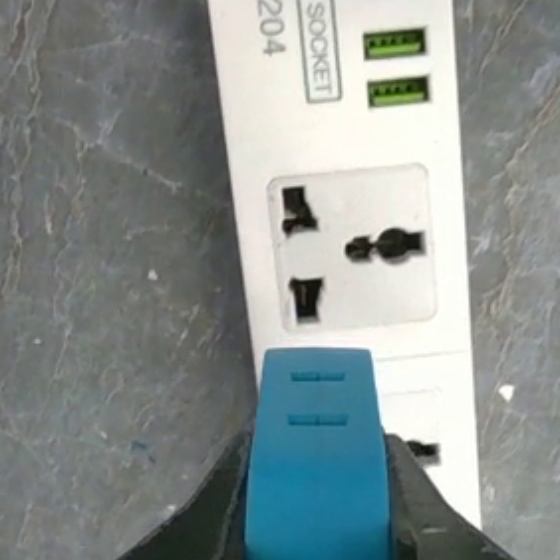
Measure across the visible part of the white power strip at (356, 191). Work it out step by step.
Actual size ≈ 4.8 cm
Endpoints: (235, 200), (461, 185)
Size in pixels = √((461 - 235)² + (200 - 185)²) = 226 px
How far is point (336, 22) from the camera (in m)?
0.17
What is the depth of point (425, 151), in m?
0.18
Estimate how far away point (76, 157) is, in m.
0.20
